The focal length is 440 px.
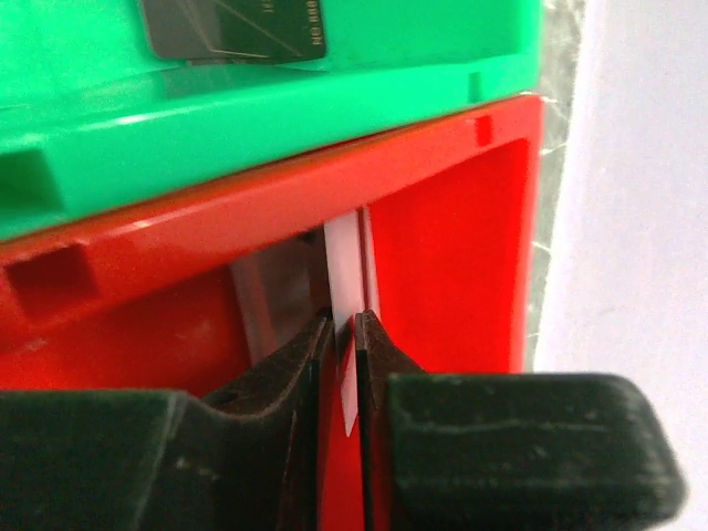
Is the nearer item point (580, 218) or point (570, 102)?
point (570, 102)

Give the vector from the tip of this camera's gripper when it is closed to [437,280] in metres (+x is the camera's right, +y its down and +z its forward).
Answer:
(0.031, -0.010, 0.013)

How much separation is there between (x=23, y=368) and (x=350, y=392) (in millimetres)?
95

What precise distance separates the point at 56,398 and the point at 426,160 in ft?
0.236

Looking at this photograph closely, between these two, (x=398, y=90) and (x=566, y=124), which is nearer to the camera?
(x=398, y=90)

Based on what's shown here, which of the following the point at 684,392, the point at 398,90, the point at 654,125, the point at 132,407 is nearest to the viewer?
the point at 132,407

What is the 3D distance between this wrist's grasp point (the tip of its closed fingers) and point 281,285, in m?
0.026

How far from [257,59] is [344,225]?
59 mm

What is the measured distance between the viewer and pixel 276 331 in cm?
15.6

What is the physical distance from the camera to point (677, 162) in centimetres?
33.5

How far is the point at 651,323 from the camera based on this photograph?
0.371 m

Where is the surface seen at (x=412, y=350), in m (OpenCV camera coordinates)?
(0.021, 0.038, 0.188)

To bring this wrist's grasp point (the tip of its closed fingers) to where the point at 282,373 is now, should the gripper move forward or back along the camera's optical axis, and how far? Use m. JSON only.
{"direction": "back", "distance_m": 0.062}

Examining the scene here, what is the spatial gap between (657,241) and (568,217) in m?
0.072

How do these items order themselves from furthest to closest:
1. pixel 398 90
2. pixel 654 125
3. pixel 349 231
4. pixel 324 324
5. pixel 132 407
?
pixel 654 125
pixel 349 231
pixel 324 324
pixel 398 90
pixel 132 407

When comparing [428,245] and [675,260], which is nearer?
[428,245]

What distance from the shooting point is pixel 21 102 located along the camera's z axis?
98 mm

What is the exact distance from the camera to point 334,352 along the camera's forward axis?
0.136m

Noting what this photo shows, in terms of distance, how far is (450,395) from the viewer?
0.033m

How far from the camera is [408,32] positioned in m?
0.130

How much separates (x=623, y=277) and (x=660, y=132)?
0.122 m

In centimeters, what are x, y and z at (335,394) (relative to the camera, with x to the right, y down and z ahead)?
(-0.9, 4.5, 14.8)

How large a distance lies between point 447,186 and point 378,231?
3.9 centimetres

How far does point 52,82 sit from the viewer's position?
4.00 inches

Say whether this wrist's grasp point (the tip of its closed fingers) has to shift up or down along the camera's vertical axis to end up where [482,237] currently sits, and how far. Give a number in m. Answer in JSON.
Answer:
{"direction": "up", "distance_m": 0.025}

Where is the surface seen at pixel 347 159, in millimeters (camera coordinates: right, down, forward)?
(-2, -17, 71)

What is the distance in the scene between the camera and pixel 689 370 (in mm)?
358
